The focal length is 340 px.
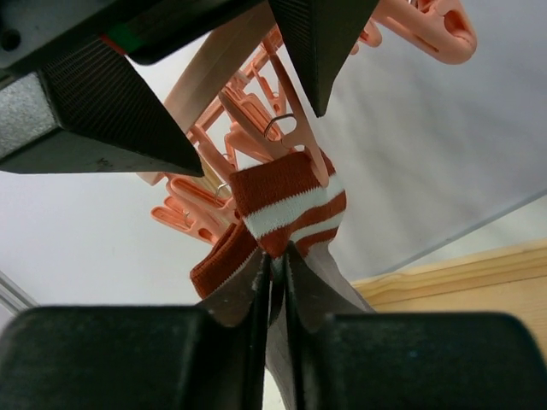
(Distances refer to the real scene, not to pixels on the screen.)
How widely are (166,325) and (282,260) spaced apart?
0.284ft

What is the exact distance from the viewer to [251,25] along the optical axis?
122 mm

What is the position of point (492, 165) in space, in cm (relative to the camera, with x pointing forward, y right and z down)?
(53.7, 34.6, -6.6)

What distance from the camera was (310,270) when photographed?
10.7 cm

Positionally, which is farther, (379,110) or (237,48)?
(379,110)

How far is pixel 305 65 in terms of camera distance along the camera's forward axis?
10.0 cm

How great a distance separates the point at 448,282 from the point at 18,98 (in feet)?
1.671

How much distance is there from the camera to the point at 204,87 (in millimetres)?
139

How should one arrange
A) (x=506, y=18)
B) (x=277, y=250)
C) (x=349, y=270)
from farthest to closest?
1. (x=349, y=270)
2. (x=506, y=18)
3. (x=277, y=250)

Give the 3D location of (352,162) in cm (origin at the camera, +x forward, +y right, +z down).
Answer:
(55.5, 12.2, -7.2)

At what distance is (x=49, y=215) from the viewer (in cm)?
63.7

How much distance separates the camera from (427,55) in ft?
1.580

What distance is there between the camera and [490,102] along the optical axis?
1.643ft

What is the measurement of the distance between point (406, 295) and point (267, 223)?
0.451m

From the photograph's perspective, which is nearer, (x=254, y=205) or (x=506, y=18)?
(x=254, y=205)

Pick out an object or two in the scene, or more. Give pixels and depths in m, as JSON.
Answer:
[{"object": "grey-brown sock", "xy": [286, 205], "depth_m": 0.131}]

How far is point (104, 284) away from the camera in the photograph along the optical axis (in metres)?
0.694

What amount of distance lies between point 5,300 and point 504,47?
100.5cm
